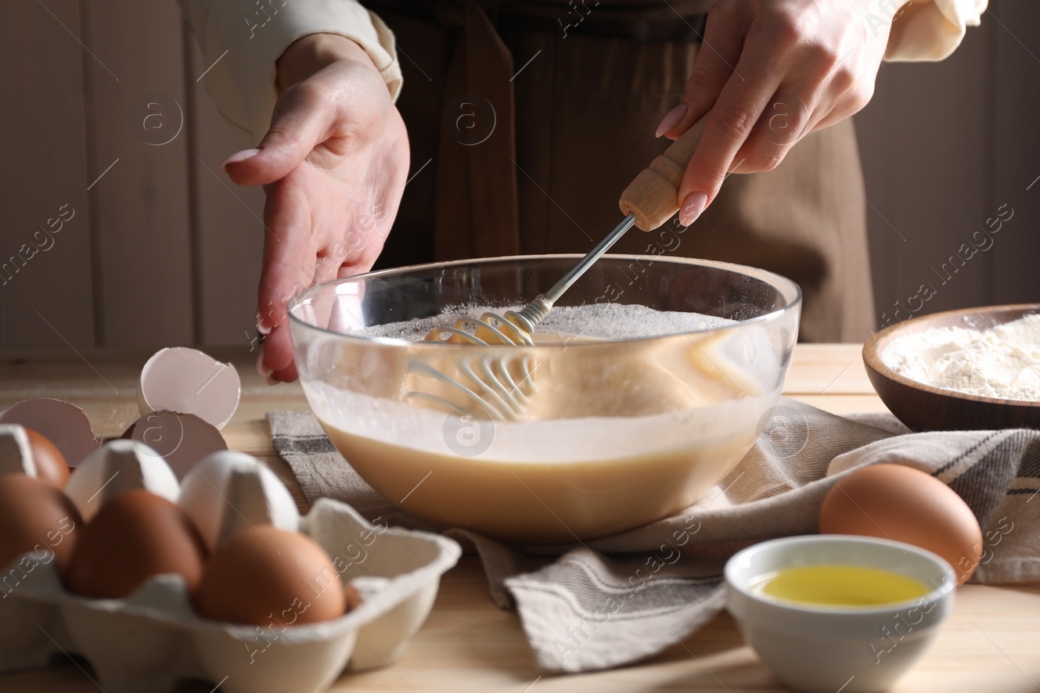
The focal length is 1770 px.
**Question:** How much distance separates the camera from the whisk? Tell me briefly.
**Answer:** The camera sees the whisk at a depth of 770 millimetres.

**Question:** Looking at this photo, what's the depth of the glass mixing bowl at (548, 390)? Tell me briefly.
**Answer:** The camera sees the glass mixing bowl at (548, 390) at a depth of 683 millimetres.

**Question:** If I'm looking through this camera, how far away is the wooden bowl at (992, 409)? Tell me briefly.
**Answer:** Relative to the camera, the wooden bowl at (992, 409) sits at a depth of 767 millimetres.

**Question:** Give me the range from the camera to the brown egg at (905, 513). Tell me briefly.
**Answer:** From the viewpoint of this photo, the brown egg at (905, 513) is 665 millimetres away.

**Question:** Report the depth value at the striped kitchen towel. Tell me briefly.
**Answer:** Measured from the camera, the striped kitchen towel is 707 millimetres away.

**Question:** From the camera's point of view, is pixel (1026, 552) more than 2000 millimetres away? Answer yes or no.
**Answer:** No

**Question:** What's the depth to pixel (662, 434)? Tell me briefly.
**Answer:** From the viewpoint of this photo, pixel (662, 434) is 687 millimetres away.

